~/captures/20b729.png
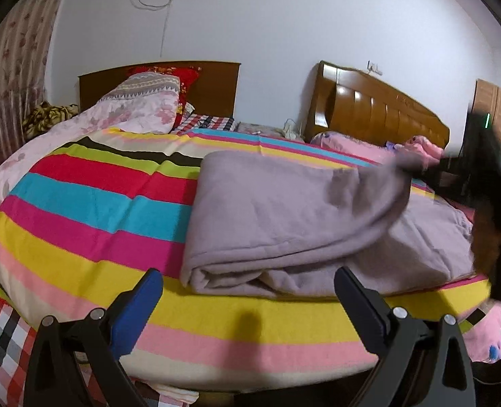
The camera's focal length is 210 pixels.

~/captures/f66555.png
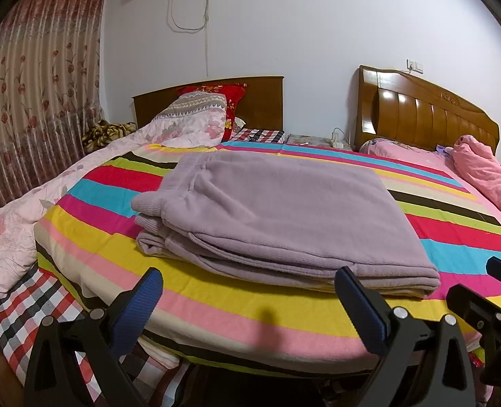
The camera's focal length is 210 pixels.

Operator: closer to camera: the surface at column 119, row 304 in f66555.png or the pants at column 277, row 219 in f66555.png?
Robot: the surface at column 119, row 304 in f66555.png
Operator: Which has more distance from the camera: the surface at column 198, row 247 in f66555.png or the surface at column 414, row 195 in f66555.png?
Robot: the surface at column 414, row 195 in f66555.png
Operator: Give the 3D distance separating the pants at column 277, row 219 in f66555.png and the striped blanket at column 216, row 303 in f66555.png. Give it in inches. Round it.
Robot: around 4 in
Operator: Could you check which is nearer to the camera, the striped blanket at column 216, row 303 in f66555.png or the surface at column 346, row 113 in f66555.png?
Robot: the striped blanket at column 216, row 303 in f66555.png
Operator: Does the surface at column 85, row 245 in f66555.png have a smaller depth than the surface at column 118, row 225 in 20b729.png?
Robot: no
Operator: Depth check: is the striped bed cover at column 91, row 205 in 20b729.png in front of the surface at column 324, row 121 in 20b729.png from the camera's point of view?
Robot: yes
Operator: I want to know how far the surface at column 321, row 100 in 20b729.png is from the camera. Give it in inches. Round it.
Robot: around 57 in
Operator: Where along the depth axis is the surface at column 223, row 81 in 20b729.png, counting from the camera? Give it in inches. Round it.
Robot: around 56 in
